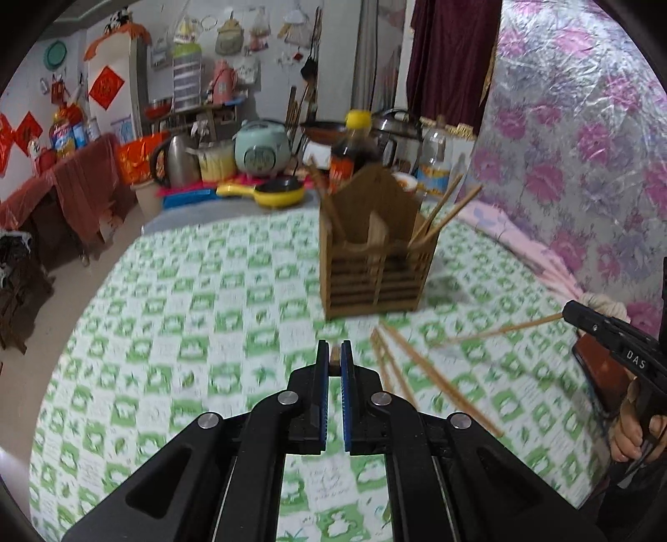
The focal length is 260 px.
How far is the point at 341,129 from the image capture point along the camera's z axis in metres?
0.896

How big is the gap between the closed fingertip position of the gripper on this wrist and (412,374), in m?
0.202

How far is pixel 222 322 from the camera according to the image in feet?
1.114

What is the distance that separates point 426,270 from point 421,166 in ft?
1.884

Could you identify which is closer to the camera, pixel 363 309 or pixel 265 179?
pixel 363 309

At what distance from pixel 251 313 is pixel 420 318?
0.250 metres

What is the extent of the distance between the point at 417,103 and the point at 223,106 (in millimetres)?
1501

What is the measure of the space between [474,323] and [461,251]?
9.13 inches

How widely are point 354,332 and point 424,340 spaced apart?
0.320ft

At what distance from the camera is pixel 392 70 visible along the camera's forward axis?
1.568 meters

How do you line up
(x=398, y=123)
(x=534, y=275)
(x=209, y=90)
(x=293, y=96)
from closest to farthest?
1. (x=534, y=275)
2. (x=398, y=123)
3. (x=209, y=90)
4. (x=293, y=96)

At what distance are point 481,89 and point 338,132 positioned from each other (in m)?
0.505

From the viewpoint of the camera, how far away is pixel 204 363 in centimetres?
28.2

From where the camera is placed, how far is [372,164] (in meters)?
0.301

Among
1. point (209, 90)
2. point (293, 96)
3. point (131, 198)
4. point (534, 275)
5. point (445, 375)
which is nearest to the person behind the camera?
point (445, 375)

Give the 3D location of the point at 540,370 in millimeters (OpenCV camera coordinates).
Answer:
(311, 131, 278)

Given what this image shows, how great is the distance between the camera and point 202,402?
240 mm

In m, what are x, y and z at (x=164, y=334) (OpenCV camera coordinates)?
(-0.248, 0.073, 0.308)

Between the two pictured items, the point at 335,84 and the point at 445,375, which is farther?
the point at 335,84

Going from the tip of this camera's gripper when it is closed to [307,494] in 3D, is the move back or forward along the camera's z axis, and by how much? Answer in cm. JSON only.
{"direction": "forward", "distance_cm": 4.6}

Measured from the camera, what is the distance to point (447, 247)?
539mm

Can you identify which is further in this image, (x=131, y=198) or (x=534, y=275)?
(x=131, y=198)

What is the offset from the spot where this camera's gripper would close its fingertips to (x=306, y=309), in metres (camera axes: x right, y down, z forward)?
(-0.041, 0.003, 0.242)

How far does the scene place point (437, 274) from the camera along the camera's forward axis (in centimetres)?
45.4

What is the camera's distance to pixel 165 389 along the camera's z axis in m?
0.242

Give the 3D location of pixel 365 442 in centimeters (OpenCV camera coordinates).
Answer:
(0.9, 4.4, 6.1)

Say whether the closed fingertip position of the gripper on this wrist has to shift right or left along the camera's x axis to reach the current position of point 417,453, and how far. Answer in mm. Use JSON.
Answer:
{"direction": "right", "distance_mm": 20}
